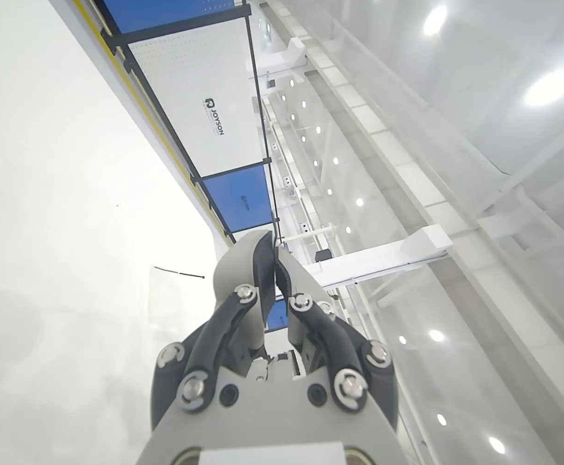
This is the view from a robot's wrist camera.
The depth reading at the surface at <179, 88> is 1.78 m.
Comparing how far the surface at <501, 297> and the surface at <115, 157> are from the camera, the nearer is the surface at <115, 157>.
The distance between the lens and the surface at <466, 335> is 2.64 m.
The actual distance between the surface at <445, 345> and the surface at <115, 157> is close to 4.04 m.
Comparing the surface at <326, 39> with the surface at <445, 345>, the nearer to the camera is the surface at <445, 345>.
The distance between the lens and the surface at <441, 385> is 3.05 m.
